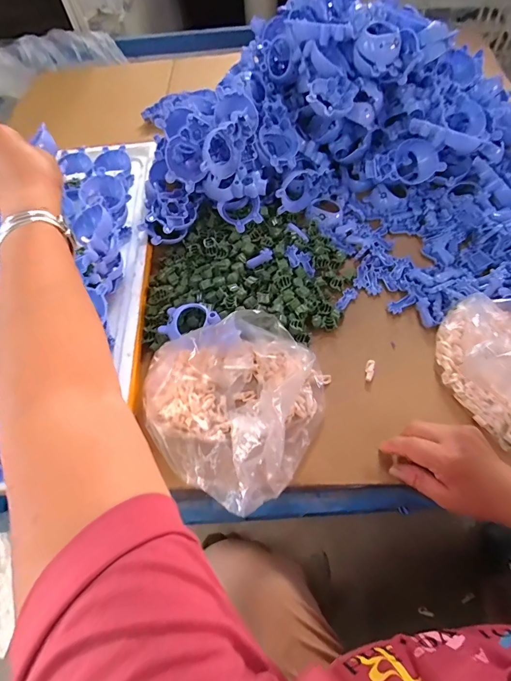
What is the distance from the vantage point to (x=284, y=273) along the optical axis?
1.528 ft

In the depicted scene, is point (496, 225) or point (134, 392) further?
point (496, 225)

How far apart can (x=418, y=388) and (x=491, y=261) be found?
21.1cm

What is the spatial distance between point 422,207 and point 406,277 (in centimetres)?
12.2

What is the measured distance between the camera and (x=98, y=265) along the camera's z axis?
43.6cm

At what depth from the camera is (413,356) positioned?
1.407ft

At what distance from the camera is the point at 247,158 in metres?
0.500

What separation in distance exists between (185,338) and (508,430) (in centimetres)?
37.0

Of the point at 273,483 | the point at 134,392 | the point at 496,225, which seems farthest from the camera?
the point at 496,225

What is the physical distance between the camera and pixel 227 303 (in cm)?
45.5

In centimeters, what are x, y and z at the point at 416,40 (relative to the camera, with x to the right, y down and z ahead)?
(21.3, -39.6, 45.5)

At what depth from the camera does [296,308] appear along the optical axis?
43.9cm

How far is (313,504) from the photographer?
0.379 metres

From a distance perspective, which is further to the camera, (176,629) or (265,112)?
(265,112)

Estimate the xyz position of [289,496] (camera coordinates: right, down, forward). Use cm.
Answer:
(3.8, 17.2, 38.0)

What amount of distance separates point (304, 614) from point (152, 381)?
0.290 metres

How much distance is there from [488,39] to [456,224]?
105.8cm

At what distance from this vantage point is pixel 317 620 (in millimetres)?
363

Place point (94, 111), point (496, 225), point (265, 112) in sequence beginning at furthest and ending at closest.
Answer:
point (94, 111) → point (265, 112) → point (496, 225)

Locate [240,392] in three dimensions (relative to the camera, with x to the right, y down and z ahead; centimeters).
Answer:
(-1.8, 6.3, 41.2)

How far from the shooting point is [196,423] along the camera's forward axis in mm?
388
